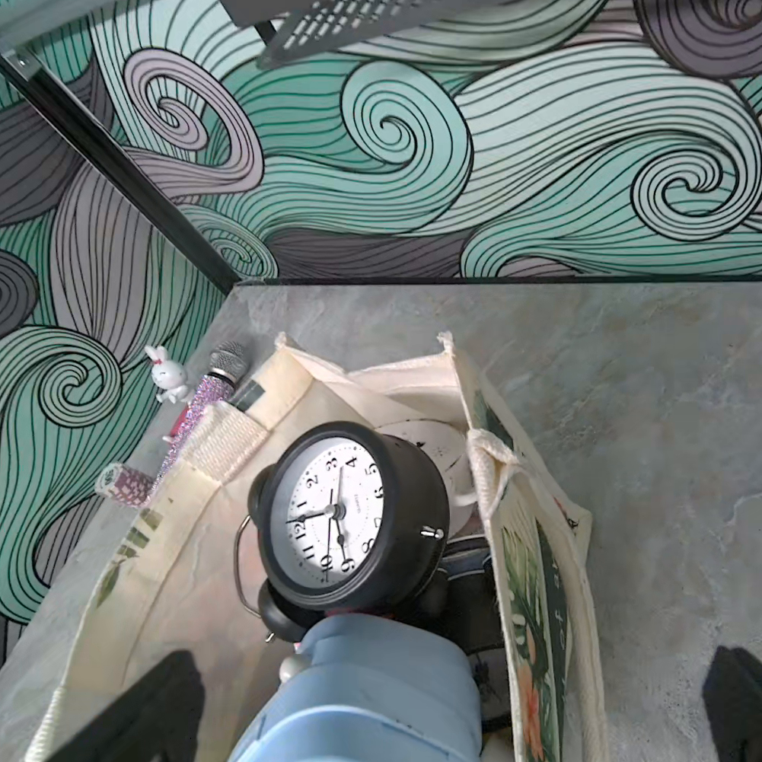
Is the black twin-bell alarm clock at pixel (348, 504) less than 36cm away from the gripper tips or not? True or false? true
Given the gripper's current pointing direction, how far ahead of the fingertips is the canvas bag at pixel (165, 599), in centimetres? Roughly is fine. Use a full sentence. The fingertips would come level with the canvas bag at pixel (165, 599) after a forward move of 14cm.
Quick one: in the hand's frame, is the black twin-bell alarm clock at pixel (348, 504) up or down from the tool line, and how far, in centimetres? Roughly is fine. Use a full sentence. In the end effector's frame, the vertical correction needed to align with the black twin-bell alarm clock at pixel (348, 504) is 7cm down.
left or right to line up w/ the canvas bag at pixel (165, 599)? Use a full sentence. The canvas bag at pixel (165, 599) is positioned to the gripper's left.
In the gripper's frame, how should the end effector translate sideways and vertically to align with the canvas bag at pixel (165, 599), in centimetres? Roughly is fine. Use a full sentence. The sideways and vertical offset from the gripper's axis to the canvas bag at pixel (165, 599) is 15cm left and 13cm down.
